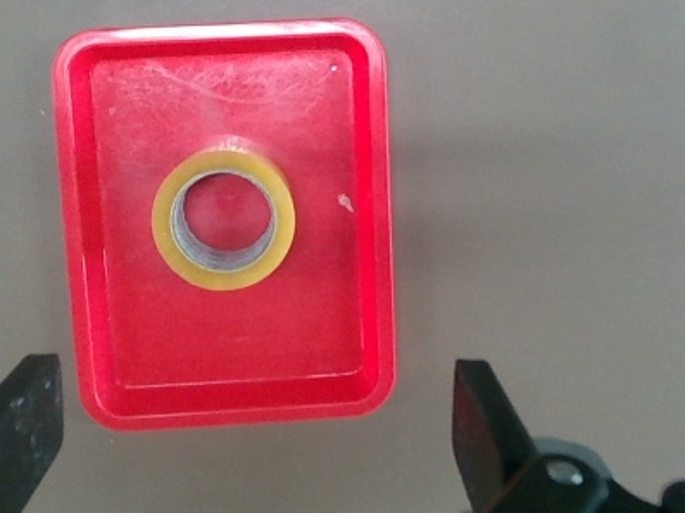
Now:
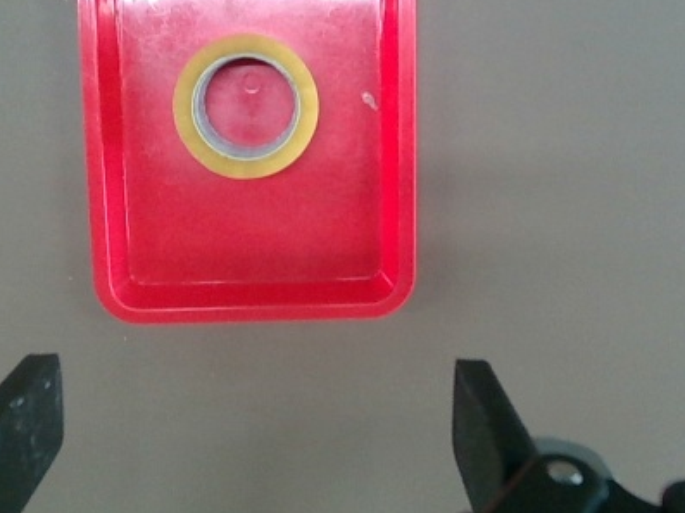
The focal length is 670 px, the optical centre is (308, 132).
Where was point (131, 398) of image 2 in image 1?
[119, 501]
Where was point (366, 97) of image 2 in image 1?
[342, 199]
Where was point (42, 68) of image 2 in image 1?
[22, 181]
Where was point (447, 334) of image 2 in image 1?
[431, 427]
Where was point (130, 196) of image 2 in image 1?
[112, 303]
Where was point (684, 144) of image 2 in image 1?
[655, 233]
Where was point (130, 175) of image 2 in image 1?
[112, 283]
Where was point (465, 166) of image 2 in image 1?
[441, 263]
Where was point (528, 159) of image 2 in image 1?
[504, 254]
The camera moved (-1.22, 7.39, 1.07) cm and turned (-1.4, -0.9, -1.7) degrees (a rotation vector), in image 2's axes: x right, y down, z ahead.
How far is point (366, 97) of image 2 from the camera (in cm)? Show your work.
Same point in image 1: (342, 199)
Lens distortion: small
With the camera's turn undone = (342, 199) rotated by (1.4, 0.9, 1.7) degrees = (351, 184)
Shift in y = 184 - 97 = 87 px
Pixels from centre = 184 - 132 = 52 px
Depth = (focal length * move down - pixels from centre * move ahead) / shift = (670 * 7.39 - 52 * 1.07) / 87 = (4951.3 - 55.64) / 87 = 4895.66 / 87 = 56.3 cm
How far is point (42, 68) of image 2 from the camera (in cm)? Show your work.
Same point in image 1: (22, 181)
Lens distortion: small
With the camera's turn undone = (22, 181) rotated by (1.4, 0.9, 1.7) degrees = (34, 156)
Shift in y = 156 - 68 = 88 px
Pixels from centre = 156 - 132 = 24 px
Depth = (focal length * move down - pixels from centre * move ahead) / shift = (670 * 7.39 - 24 * 1.07) / 88 = (4951.3 - 25.68) / 88 = 4925.62 / 88 = 56.0 cm
